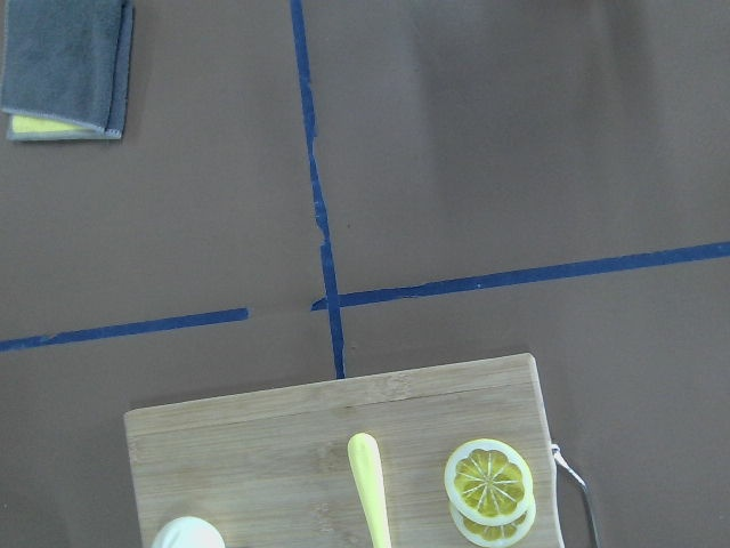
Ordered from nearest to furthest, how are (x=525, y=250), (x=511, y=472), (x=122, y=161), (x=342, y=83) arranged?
1. (x=511, y=472)
2. (x=525, y=250)
3. (x=342, y=83)
4. (x=122, y=161)

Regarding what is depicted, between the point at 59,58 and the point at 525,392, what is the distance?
475 millimetres

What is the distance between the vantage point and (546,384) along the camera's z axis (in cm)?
38.1

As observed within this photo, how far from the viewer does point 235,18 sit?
0.438 metres

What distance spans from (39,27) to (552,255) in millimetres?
480

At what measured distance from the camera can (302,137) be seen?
424 millimetres

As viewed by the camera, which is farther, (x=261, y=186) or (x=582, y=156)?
(x=261, y=186)

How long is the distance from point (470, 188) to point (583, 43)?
5.11 inches

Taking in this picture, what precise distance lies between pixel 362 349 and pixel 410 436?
7.4cm

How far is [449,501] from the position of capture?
37.4 centimetres

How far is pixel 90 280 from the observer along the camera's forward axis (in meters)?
0.465

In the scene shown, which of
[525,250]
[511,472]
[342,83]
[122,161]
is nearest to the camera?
[511,472]

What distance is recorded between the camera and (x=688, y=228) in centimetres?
36.3

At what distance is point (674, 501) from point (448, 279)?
8.55 inches

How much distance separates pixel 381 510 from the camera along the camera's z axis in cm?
38.3

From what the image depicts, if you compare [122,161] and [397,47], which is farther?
[122,161]

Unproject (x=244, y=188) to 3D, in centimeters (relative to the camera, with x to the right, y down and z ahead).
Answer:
(-10.0, -6.9, 43.5)

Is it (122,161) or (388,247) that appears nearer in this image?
(388,247)

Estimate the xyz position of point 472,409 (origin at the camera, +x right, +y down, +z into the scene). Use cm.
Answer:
(7.6, 9.8, 37.6)

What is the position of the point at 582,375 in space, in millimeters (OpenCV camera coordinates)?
(154, 73, 376)

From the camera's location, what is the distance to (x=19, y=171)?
1.581 feet

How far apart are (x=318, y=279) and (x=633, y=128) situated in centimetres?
25.5

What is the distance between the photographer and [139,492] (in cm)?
43.3
